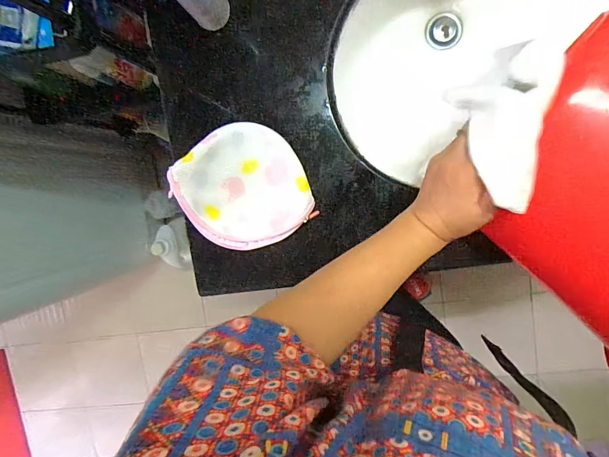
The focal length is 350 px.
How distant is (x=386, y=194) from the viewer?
522 millimetres

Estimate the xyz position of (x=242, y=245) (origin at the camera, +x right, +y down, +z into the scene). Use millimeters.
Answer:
(-94, 25, 537)

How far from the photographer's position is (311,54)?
1.652 feet

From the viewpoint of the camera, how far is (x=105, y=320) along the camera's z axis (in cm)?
148.8

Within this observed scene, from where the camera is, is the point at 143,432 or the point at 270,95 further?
the point at 270,95

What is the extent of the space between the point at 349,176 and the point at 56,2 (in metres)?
0.42

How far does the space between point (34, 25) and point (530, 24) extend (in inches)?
32.88

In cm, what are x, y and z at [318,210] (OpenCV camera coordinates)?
(2.1, -2.7, 52.1)

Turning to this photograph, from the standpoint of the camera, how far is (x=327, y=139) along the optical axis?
0.52 metres

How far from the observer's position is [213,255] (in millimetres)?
573

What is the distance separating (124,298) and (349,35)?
1.26 metres

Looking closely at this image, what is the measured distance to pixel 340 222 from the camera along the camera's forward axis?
53.5 centimetres

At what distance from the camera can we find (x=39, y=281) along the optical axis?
973 mm

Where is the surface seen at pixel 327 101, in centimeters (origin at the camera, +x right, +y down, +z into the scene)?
(3.4, -18.7, 51.1)

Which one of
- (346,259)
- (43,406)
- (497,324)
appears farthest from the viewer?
(43,406)

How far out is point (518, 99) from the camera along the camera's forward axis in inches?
11.10

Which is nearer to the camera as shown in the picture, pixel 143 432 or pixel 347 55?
pixel 143 432

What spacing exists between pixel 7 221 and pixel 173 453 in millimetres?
803

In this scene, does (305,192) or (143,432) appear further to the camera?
(305,192)

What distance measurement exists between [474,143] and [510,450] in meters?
0.23

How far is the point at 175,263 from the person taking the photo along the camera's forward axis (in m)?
1.18

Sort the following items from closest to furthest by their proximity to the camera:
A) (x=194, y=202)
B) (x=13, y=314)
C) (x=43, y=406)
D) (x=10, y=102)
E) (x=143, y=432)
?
(x=143, y=432) < (x=194, y=202) < (x=10, y=102) < (x=13, y=314) < (x=43, y=406)

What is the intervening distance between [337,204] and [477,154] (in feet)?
0.83
